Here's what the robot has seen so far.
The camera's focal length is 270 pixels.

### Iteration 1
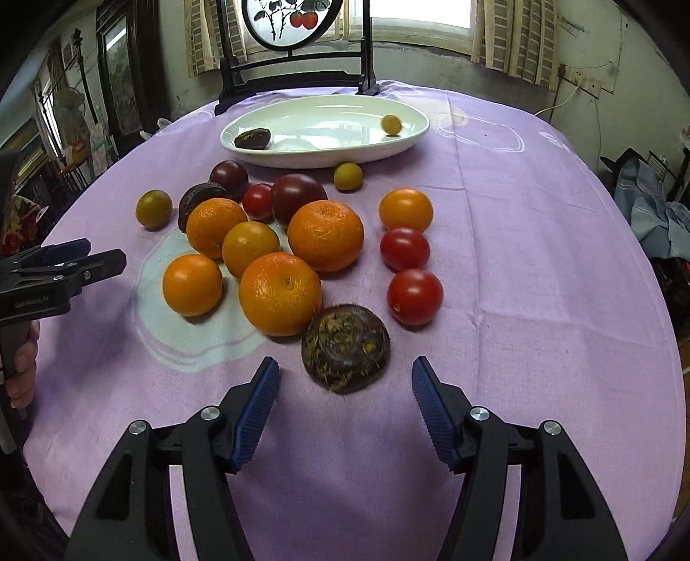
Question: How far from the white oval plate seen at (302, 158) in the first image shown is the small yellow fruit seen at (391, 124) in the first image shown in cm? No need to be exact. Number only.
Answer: 14


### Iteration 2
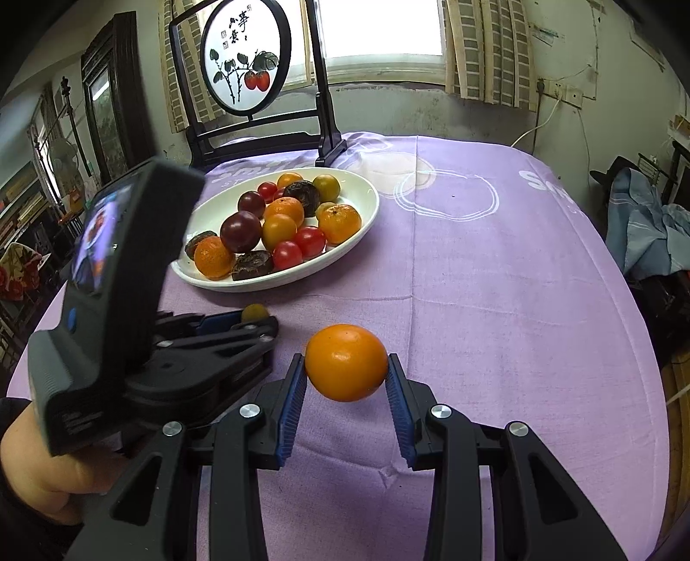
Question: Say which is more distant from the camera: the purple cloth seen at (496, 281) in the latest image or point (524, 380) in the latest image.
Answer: purple cloth seen at (496, 281) in the latest image

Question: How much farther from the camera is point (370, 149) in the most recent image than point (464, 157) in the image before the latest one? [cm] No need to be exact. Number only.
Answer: 21

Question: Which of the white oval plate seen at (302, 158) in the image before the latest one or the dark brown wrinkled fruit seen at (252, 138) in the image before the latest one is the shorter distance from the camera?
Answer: white oval plate

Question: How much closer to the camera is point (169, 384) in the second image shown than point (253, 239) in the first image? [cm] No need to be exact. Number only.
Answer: 7

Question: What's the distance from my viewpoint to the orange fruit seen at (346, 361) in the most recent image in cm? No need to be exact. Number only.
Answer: 10

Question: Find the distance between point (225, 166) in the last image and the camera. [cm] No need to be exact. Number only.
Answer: 55

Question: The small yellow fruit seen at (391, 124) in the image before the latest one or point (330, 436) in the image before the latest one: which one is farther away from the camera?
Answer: small yellow fruit seen at (391, 124) in the image before the latest one

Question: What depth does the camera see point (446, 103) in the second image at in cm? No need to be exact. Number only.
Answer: 78

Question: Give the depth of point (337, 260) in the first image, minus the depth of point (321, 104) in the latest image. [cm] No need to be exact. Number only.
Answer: -24

